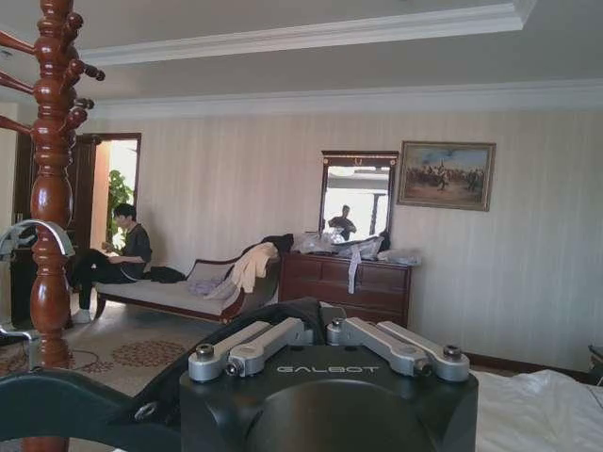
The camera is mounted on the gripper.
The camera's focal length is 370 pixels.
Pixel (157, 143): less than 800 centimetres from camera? yep
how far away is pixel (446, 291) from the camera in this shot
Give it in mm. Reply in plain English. The estimated depth of pixel (446, 291) from the camera is 3439 millimetres.
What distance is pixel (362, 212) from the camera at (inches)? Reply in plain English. The depth of pixel (362, 212) is 143.3 inches.
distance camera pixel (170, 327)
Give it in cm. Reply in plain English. From where the picture was taken, pixel (170, 327) is about 370.8 centimetres away.
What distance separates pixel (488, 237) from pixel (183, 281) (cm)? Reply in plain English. In the real scene, pixel (488, 237) and pixel (183, 281) are separated by 317.8 centimetres, point to point.
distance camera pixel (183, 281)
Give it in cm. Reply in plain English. From the lens, pixel (183, 281) is about 416.8 centimetres away.
